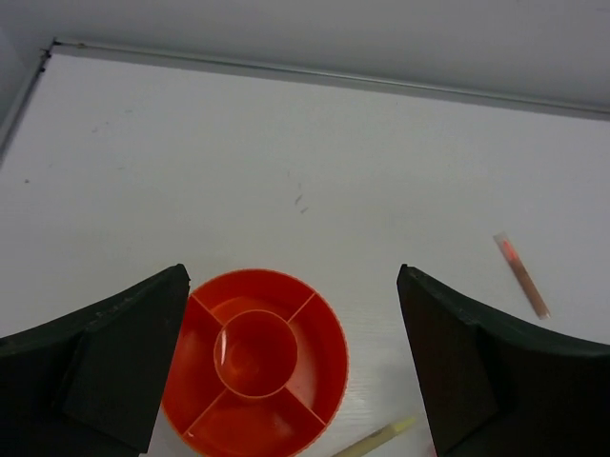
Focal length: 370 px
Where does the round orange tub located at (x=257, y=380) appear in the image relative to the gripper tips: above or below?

below

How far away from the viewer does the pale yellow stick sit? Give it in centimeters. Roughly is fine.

~36 cm

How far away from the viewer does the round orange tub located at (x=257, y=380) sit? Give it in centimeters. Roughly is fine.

~34 cm

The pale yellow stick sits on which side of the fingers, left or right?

right

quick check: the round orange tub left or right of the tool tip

left

